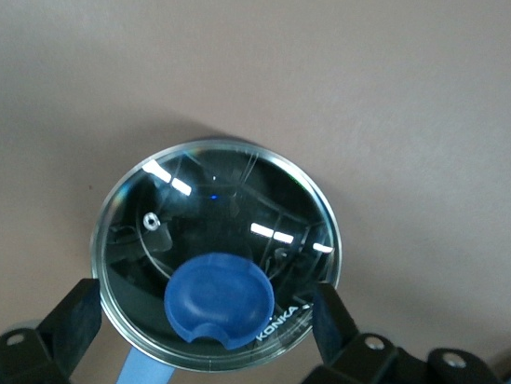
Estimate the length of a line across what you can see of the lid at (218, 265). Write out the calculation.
True span ≈ 16.9 cm
Endpoints: (188, 142), (244, 367)
Span in the image = √((244 − 188)² + (367 − 142)²) = 232 px
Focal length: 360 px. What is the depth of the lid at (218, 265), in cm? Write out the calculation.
Distance = focal length × true span ÷ span in the image = 360 × 16.9 ÷ 232 = 26.2 cm
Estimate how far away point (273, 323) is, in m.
0.266
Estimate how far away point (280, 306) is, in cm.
26.8
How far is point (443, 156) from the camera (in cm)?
32.1
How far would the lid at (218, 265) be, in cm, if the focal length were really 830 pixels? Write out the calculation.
Distance = focal length × true span ÷ span in the image = 830 × 16.9 ÷ 232 = 60.5 cm
